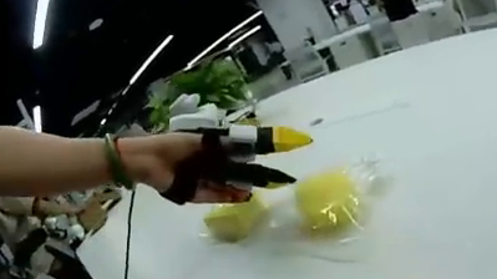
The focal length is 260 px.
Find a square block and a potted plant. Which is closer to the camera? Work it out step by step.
Square block: at (236, 219), depth ~ 39.1 cm
Potted plant: at (199, 84), depth ~ 86.1 cm
Depths: 39.1 < 86.1
Answer: square block
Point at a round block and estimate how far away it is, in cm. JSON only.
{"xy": [326, 199], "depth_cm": 30.4}
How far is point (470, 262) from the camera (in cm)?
17.1
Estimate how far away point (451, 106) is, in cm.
38.0
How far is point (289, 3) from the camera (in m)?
4.705
